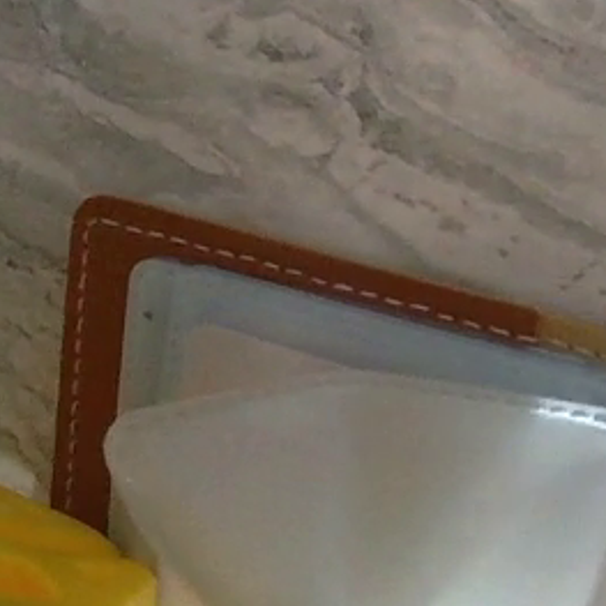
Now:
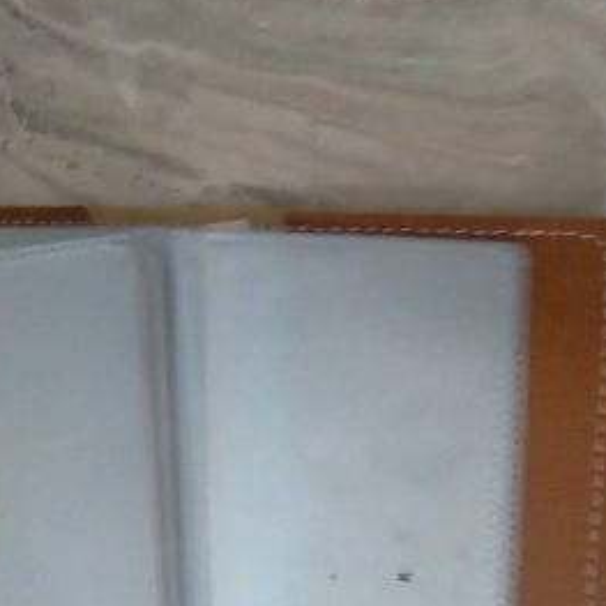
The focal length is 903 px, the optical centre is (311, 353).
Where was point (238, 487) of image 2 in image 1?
out of view
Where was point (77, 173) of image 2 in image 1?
[457, 241]
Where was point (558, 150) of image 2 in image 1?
out of view
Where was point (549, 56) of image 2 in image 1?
out of view
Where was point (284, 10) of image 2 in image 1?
out of view
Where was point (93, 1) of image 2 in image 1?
out of view
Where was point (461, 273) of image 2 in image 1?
out of view
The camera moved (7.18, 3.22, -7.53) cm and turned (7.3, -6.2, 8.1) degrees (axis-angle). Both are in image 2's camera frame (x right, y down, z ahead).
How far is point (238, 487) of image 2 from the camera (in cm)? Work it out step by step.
Match in image 1: out of view, so can't triangulate
Depth by eye: about 16.1 cm
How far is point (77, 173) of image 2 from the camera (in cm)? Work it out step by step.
Match in image 1: (457, 241)
Lens distortion: small
Corrected for the turn = (457, 241) rotated by (-7.3, 6.2, -8.1) degrees = (548, 328)
Disparity in x = 548 - 77 = 471 px
Pixels from centre = 548 - 311 = 237 px
Depth = (focal length * move right - pixels from centre * move ahead) / disparity = (903 * 7.18 - 237 * (-7.53)) / 471 = (6483.54 - (-1784.61)) / 471 = 8268.15 / 471 = 17.6 cm
